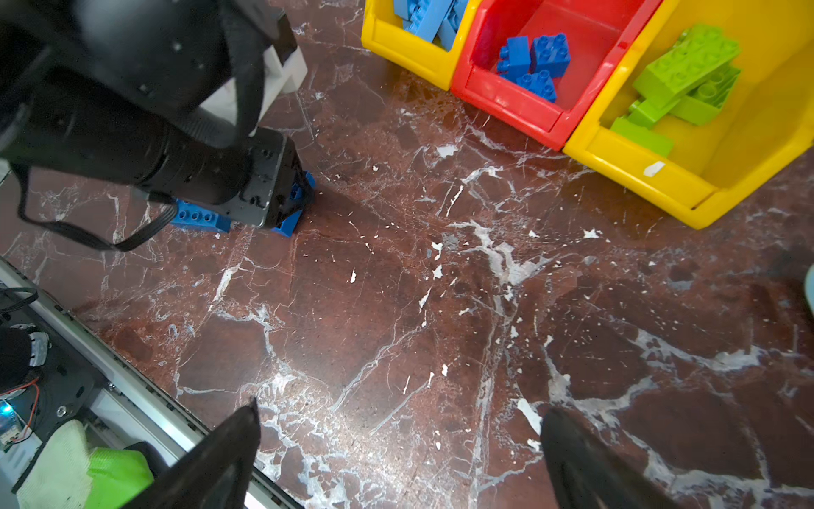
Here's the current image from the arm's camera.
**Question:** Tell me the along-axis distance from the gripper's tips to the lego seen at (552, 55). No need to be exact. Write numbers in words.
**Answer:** twenty-eight centimetres

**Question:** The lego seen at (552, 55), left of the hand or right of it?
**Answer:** right

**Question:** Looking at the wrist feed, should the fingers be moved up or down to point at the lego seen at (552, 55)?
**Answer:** up

